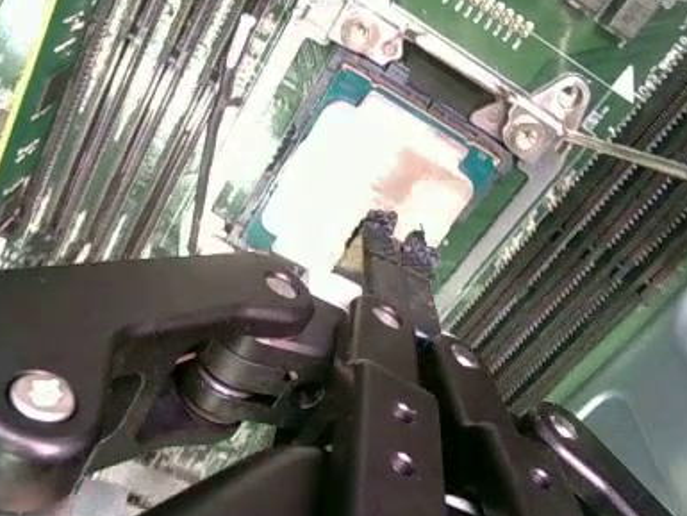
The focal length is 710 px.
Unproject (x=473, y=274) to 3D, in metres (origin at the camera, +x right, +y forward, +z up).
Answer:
(0.036, 0.197, -0.005)

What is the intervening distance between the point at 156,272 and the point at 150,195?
9.2cm

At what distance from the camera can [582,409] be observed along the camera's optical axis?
213mm

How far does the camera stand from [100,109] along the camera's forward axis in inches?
6.85

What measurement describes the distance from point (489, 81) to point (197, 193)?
3.06 inches

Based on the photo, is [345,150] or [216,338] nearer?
[216,338]

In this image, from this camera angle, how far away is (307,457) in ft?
0.28

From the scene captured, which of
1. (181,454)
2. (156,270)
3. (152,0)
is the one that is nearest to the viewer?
(156,270)

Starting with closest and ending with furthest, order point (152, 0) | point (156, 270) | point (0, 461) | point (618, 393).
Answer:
1. point (0, 461)
2. point (156, 270)
3. point (152, 0)
4. point (618, 393)

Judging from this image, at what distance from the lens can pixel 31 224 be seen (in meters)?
0.19

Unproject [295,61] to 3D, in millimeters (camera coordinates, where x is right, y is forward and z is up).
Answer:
(-11, 170, 46)

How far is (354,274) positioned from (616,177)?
7.7 cm

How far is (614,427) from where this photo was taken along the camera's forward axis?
0.654 feet

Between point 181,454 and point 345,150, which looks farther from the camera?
point 181,454

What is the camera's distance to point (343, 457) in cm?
8.0

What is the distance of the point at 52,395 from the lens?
0.07 meters

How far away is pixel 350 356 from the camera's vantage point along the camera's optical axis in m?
0.10

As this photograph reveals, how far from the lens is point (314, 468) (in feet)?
0.27

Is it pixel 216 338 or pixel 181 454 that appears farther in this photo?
pixel 181 454

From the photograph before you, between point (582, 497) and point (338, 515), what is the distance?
0.174 ft

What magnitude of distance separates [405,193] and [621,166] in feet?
0.18

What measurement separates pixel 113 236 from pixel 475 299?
0.10 metres

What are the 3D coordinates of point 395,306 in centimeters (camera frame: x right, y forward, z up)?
(0.9, 12.7, -0.9)
